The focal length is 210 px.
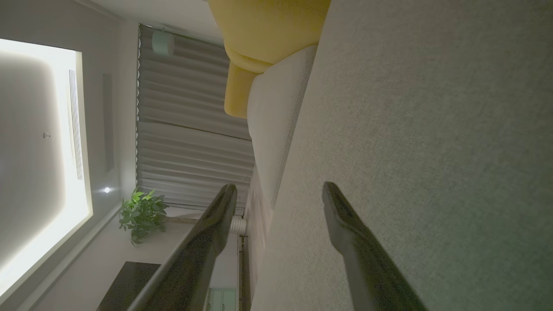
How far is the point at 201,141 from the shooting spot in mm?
3824

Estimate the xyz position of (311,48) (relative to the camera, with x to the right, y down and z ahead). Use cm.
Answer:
(10.1, -35.9, 61.1)

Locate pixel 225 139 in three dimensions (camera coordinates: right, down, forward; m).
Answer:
(-0.940, -0.603, 3.889)

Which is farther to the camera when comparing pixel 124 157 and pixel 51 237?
pixel 124 157

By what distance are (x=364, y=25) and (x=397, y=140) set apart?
15.1cm

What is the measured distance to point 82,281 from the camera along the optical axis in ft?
8.067

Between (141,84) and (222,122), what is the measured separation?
54.07 inches

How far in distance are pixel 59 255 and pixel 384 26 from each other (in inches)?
155.17

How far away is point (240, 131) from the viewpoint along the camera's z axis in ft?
12.746

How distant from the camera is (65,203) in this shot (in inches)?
105.28

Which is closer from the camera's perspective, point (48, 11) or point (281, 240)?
point (281, 240)

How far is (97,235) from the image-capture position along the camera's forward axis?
316.1cm

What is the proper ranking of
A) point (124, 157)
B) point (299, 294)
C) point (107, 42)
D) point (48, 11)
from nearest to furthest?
point (299, 294) < point (48, 11) < point (107, 42) < point (124, 157)

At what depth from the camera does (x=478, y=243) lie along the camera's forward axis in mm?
105

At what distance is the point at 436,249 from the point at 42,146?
10.262 feet

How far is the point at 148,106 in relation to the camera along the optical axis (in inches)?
136.81

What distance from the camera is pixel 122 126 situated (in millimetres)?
3506

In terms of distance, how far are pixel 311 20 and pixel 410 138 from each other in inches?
20.20

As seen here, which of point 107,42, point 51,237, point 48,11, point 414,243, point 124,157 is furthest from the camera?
point 124,157

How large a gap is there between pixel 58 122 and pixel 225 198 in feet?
10.507

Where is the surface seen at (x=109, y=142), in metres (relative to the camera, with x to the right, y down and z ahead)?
(-2.704, -0.493, 3.390)

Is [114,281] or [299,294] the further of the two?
[114,281]

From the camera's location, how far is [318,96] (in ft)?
1.036
